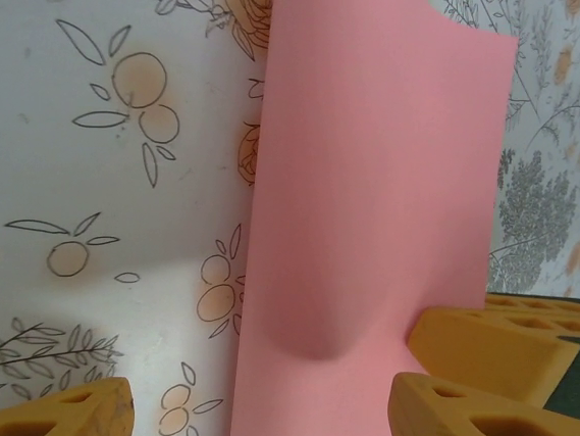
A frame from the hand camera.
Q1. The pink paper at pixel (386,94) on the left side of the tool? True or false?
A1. false

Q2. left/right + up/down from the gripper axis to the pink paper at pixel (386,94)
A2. right: 3.5 cm, then up: 6.2 cm

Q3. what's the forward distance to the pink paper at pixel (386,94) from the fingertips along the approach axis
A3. 5.0 cm

